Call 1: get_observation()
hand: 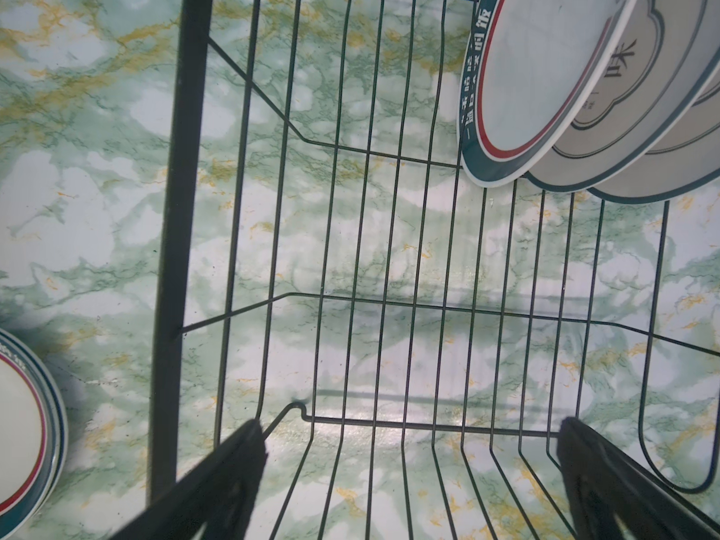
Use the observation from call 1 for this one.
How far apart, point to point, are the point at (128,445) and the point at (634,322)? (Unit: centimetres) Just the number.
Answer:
47.7
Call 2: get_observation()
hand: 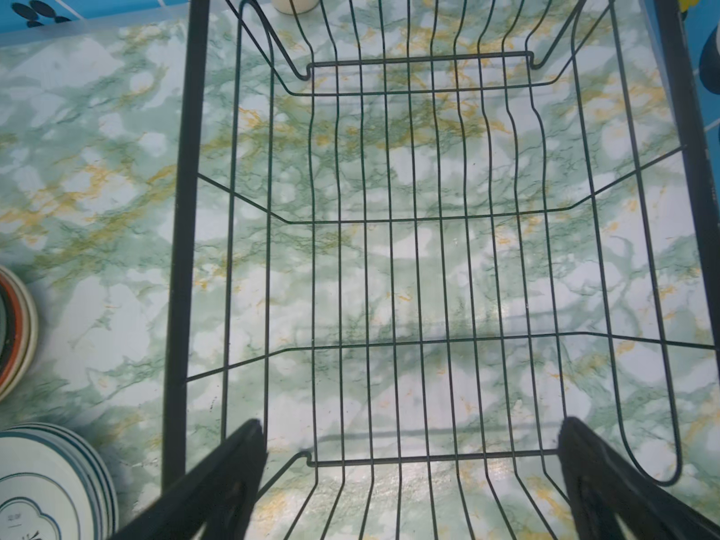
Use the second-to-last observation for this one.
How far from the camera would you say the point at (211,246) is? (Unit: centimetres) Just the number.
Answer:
28.7
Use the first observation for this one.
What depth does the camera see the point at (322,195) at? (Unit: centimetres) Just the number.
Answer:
27.9
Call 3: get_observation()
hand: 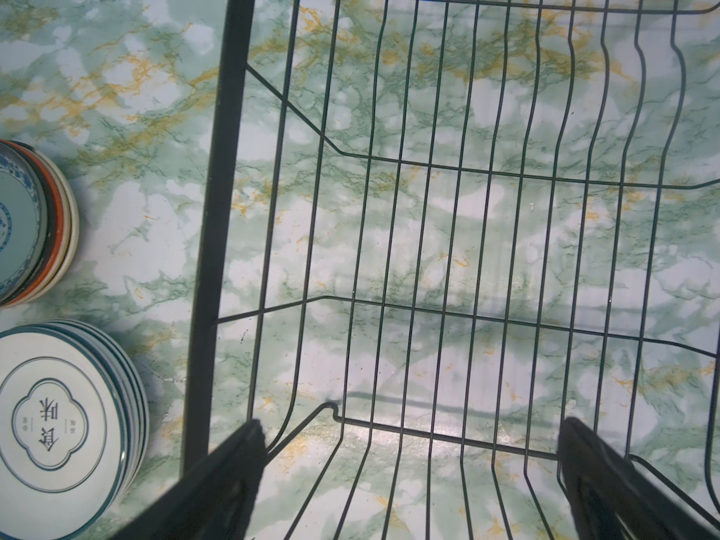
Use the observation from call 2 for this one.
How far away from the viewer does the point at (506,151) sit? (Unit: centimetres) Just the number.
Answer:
31.4
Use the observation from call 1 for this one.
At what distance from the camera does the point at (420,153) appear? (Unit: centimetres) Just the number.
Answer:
27.1
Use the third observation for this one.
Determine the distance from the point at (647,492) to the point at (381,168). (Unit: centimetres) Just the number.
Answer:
26.2
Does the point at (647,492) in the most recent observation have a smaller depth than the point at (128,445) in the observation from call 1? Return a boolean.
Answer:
true
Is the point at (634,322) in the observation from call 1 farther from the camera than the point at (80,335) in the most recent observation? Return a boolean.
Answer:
false
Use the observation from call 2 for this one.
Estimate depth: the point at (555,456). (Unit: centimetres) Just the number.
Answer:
27.6
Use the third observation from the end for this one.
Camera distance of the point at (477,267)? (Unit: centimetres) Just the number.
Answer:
26.8
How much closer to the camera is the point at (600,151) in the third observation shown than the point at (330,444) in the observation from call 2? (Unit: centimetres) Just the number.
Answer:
7.3
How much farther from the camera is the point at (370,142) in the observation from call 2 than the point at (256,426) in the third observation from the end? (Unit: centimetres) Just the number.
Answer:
24.1
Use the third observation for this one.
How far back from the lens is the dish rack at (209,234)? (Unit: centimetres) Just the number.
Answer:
14.8
